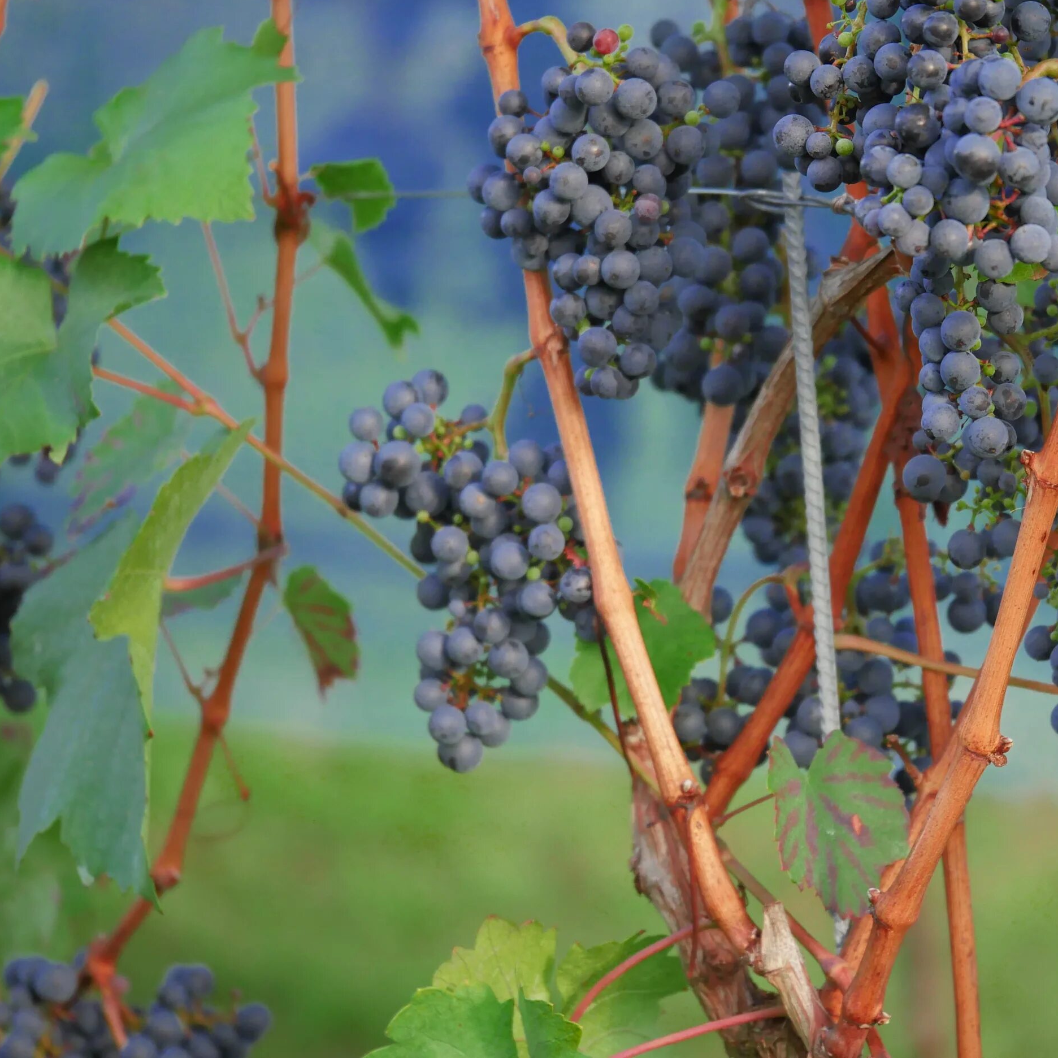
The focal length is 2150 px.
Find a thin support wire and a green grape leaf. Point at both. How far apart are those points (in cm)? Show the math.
Thin support wire: at (813, 462), depth ≈ 68.9 cm
Green grape leaf: at (159, 553), depth ≈ 75.3 cm
Difference across the image ≈ 23.1 cm
Depth difference = 75.3 - 68.9 = 6.4 cm
Distance = sqrt(difference across the image^2 + depth difference^2) = sqrt(23.1^2 + 6.4^2) = 24.0 cm
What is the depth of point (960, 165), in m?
0.56
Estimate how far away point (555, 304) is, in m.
0.69
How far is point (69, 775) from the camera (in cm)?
75.9
